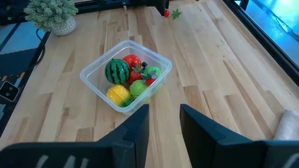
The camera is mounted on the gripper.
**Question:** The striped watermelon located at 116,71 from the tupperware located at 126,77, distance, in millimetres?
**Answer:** 27 mm

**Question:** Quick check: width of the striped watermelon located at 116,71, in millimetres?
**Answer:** 60 mm

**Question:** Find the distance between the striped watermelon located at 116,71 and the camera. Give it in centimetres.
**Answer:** 36.8 cm

